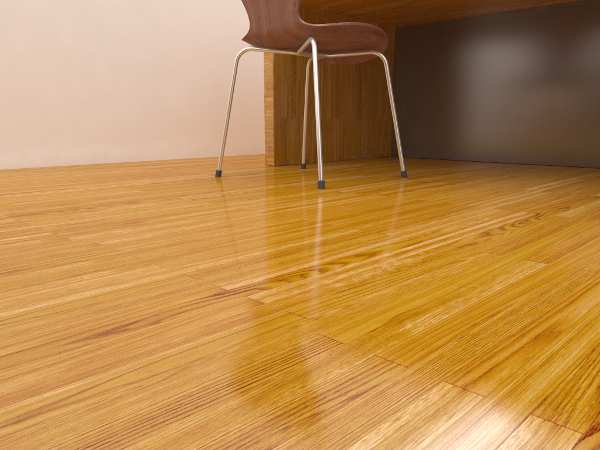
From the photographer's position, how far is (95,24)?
192cm

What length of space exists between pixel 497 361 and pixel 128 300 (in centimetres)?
31

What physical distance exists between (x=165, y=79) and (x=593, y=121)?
1625mm

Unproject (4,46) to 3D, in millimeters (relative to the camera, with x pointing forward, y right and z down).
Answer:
(1717, -975, -590)

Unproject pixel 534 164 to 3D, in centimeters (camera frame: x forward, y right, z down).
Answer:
(193, 87, -22)

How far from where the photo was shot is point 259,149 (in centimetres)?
257

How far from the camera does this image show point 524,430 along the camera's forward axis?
10.7 inches

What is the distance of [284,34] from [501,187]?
667 mm

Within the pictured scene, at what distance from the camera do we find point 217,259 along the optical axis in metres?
0.61

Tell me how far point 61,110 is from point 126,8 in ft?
1.56

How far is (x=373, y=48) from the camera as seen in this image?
1468 millimetres

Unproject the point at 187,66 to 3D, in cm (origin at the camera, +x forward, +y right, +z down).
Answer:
(222, -48, -68)

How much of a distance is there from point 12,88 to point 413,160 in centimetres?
150

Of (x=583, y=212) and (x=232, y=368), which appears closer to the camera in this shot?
(x=232, y=368)

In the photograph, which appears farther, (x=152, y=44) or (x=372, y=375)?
(x=152, y=44)

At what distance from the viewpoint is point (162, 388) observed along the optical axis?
0.32m

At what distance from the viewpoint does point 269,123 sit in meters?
1.85

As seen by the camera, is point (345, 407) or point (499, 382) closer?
point (345, 407)

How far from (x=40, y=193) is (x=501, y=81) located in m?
1.64

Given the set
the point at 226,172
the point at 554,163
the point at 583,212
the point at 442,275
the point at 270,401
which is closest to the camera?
the point at 270,401

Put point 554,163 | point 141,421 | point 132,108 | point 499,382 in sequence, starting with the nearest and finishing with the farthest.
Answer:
point 141,421 → point 499,382 → point 554,163 → point 132,108

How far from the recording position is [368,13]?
77.0 inches

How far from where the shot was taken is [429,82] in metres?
2.19
